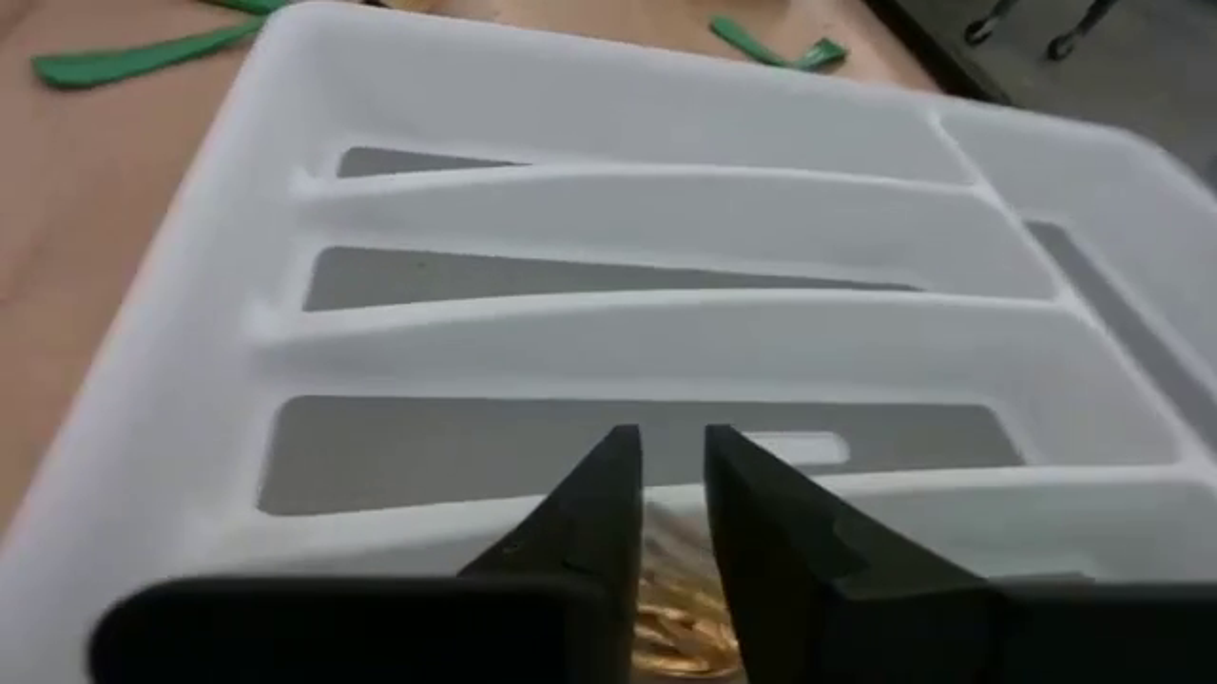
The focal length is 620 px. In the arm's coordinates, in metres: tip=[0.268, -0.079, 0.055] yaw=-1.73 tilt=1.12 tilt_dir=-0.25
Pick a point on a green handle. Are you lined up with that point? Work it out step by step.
Green handle: at (78, 69)
Going straight down, the gripper lands at: (606, 578)
Offset right in the image: about -0.213 m
Offset up in the image: about 0.177 m
Image right, in the arm's axes = (cos(yaw), sin(yaw)) = (cos(-1.73), sin(-1.73)) = (-0.159, -0.987)
Image up, in the arm's axes = (-sin(yaw), cos(yaw)) = (0.987, -0.159)
Move = offset right * image right + offset up * image up = -0.213 * (-0.159, -0.987) + 0.177 * (0.987, -0.159) = (0.209, 0.182) m
Target = tip + move = (0.268, -0.079) + (0.209, 0.182) = (0.477, 0.103) m
Length of the move = sqrt(0.209^2 + 0.182^2) = 0.277 m
Lined up (within 0.02 m)? 0.277 >= 0.02, so no
